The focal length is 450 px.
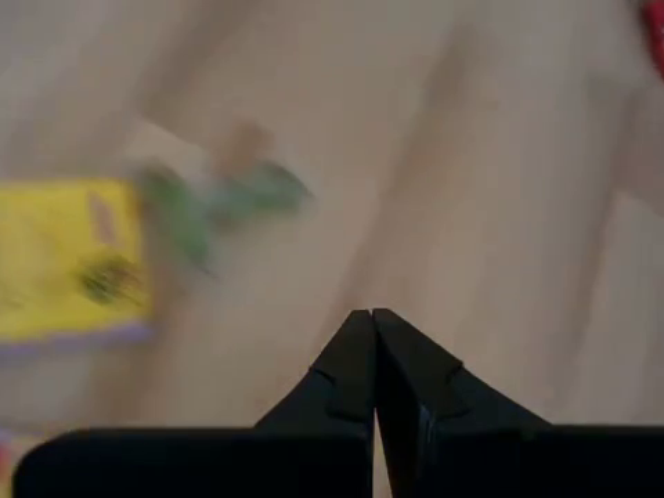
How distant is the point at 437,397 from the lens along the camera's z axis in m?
0.064

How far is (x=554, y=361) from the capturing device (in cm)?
24.8

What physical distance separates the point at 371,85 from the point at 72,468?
0.252 metres

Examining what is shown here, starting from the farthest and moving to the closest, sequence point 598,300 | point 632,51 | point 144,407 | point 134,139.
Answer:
point 632,51, point 598,300, point 134,139, point 144,407

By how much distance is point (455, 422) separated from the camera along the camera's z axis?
0.188 ft

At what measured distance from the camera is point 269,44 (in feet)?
0.809

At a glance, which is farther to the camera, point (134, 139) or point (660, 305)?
point (660, 305)

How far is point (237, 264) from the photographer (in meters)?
0.217

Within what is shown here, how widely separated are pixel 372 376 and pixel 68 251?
0.564 feet

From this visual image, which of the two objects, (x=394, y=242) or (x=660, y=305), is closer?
(x=394, y=242)

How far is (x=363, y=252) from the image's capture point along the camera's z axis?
235 mm

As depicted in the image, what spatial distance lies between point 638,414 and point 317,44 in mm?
278

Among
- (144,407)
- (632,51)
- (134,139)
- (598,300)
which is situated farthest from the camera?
(632,51)

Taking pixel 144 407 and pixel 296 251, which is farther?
pixel 296 251

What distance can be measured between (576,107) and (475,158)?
0.088 m

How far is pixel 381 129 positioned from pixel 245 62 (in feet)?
0.269

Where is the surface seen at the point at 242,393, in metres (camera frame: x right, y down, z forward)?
(-0.041, 0.067, 0.206)

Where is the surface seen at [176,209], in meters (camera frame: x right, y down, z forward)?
(-0.075, -0.019, 0.216)

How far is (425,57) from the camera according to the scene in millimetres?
270

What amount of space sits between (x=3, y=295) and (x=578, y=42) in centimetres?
36.4

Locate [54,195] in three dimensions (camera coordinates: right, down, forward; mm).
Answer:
(-123, -24, 195)

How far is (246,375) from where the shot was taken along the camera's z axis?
208mm

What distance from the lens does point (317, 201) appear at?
234mm
